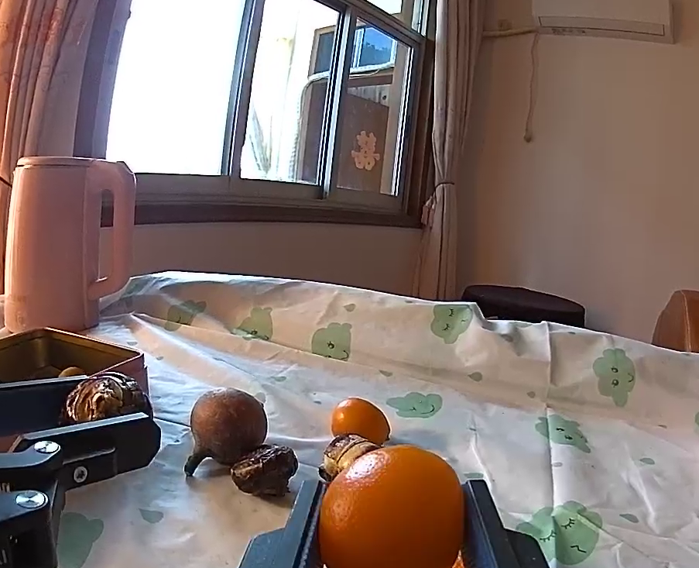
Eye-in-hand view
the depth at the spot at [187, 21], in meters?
1.401 meters
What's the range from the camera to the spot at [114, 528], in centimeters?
19.2 centimeters
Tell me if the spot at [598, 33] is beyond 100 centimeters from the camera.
yes
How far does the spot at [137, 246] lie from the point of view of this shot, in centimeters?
133.5 centimeters
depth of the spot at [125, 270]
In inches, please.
21.0 inches
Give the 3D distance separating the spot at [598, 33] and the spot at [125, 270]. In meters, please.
2.680 meters
